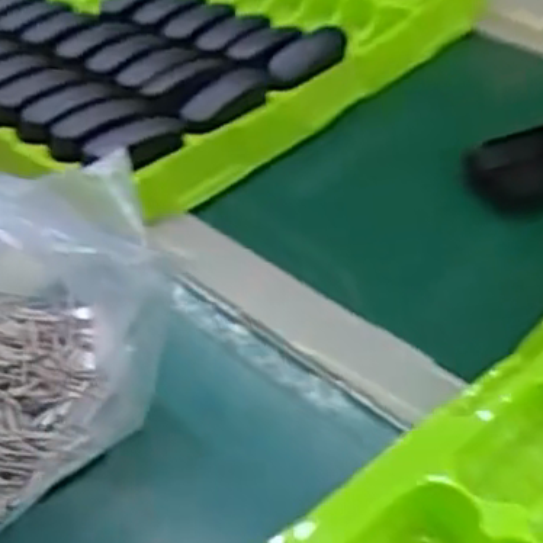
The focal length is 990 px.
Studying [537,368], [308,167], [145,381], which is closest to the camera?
[537,368]

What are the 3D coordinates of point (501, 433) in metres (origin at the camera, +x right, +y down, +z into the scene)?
(0.087, 0.062, 0.383)

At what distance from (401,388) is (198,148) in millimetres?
201

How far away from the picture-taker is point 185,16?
26.88 inches

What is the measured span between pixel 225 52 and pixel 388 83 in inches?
4.48

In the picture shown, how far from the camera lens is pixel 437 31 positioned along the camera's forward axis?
71.2 cm

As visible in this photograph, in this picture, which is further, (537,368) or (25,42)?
(25,42)

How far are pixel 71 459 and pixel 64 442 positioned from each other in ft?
0.036

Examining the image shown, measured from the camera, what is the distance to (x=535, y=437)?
0.395m

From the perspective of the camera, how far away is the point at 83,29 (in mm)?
679

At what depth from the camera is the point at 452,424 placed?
1.213 feet

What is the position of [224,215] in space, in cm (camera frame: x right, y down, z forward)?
(-2.8, -3.3, 59.0)

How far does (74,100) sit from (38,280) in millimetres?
151

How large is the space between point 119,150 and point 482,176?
0.219 meters

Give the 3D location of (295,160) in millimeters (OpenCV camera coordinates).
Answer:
(14, -68, 622)

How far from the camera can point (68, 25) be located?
2.241ft

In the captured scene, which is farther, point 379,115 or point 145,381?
point 379,115

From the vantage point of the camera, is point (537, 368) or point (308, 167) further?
point (308, 167)

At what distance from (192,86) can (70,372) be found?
22.3 centimetres

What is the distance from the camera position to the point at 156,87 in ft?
2.009

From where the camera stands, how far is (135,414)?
1.431ft

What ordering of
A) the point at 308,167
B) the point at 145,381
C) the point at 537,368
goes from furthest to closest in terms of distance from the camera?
the point at 308,167, the point at 145,381, the point at 537,368

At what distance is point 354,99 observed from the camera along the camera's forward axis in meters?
0.666
